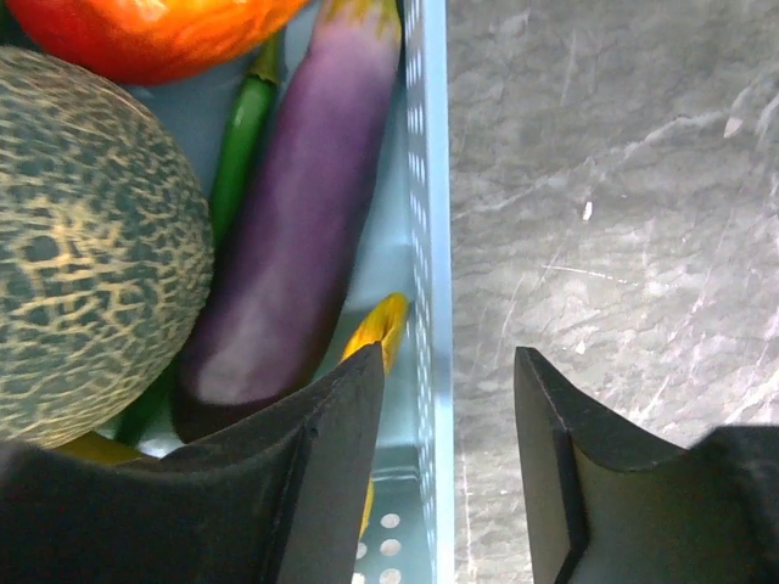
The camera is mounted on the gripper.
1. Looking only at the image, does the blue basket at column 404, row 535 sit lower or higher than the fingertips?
lower
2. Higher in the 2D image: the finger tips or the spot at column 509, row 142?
the spot at column 509, row 142
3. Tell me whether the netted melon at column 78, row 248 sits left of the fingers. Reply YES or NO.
YES
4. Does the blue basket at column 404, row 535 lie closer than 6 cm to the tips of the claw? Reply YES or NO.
NO
